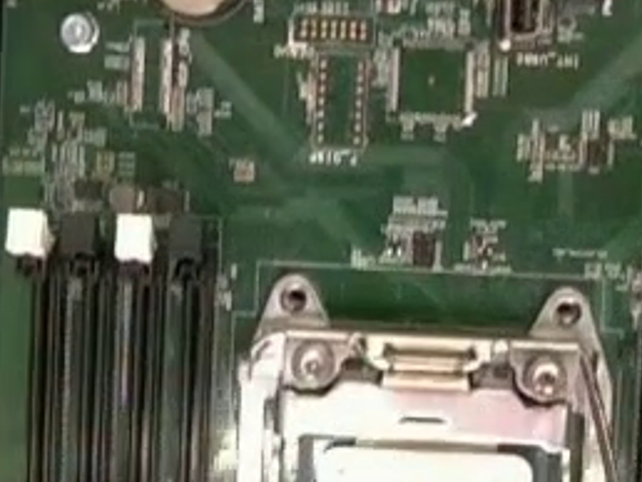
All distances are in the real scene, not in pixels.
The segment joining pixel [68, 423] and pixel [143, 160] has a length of 5.6 centimetres.
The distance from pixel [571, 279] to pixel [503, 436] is 3.4 centimetres.
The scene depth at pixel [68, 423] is 20.8 centimetres.
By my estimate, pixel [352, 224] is 20.2 centimetres from the camera.
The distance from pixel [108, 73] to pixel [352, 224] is 5.9 centimetres.
